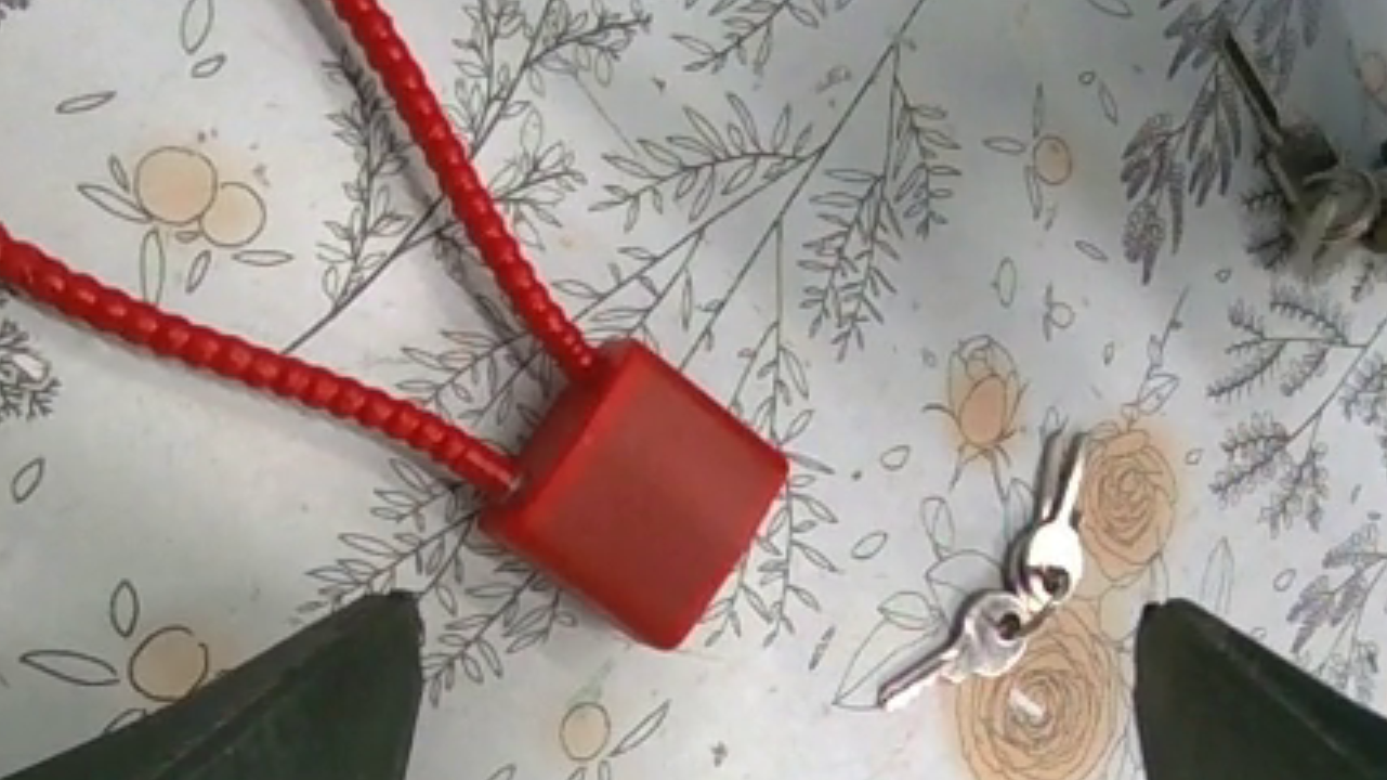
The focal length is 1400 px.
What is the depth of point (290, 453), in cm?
18.4
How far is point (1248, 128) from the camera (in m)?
0.28
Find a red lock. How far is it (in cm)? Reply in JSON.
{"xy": [644, 495], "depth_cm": 19.3}
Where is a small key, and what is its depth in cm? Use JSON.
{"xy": [998, 619], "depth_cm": 24.4}
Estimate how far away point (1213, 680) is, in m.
0.12
